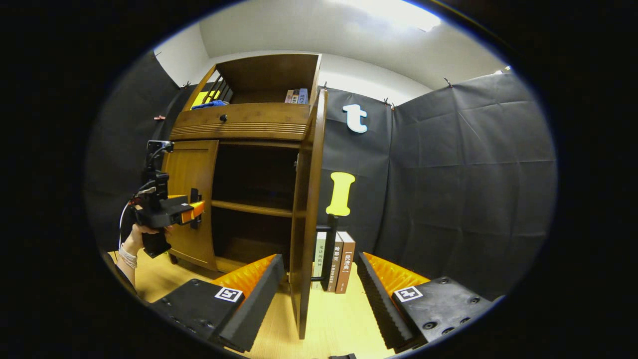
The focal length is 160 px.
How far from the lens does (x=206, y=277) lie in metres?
0.427

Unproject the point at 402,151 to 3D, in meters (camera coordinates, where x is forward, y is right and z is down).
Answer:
(1.050, 0.614, -0.267)

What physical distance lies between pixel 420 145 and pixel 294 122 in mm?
868

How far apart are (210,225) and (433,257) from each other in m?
1.085

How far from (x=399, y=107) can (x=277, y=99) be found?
1014 millimetres

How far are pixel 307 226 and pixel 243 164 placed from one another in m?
0.843

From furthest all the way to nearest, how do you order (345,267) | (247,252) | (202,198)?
(247,252), (345,267), (202,198)

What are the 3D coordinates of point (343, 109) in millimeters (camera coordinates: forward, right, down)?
(1164, 191, -674)

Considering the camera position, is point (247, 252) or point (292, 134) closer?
point (292, 134)

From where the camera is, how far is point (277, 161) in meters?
0.884

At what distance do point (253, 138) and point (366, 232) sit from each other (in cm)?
106.7

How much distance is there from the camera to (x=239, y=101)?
2.931ft

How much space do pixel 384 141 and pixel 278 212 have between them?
106.7 centimetres

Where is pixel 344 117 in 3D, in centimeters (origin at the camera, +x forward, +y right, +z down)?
(115.5, 18.9, -58.3)

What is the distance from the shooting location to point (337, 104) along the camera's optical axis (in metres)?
1.173

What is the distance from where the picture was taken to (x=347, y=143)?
1.141m

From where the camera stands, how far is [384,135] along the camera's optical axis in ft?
3.881

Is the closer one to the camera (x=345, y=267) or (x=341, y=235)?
(x=345, y=267)

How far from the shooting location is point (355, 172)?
114.3cm

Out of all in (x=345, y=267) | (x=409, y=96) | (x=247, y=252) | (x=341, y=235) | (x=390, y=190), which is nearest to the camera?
(x=345, y=267)

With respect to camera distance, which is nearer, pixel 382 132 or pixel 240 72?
pixel 240 72

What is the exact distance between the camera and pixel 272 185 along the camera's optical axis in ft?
2.864

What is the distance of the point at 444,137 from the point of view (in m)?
0.717
